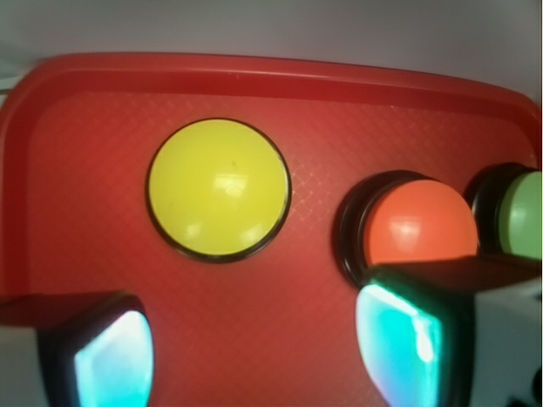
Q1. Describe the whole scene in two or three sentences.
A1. A red tray with a raised rim holds three round, domed buttons with black bases: one yellow, one orange and one green that is cut off at the right edge. Two gripper fingers with glowing blue-green tips reach in from the lower part of the picture. Behind the tray is a plain grey surface.

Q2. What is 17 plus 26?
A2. 43

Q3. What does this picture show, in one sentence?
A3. It shows a gripper with glowing fingertips above a red tray that has colourful round buttons on it.

Q4. Does the yellow button at (x=219, y=187) appear deeper in the image than point (x=494, y=211)? Write 1 for yes and 0 for no.
A4. 0

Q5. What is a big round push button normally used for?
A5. Being pressed to trigger something

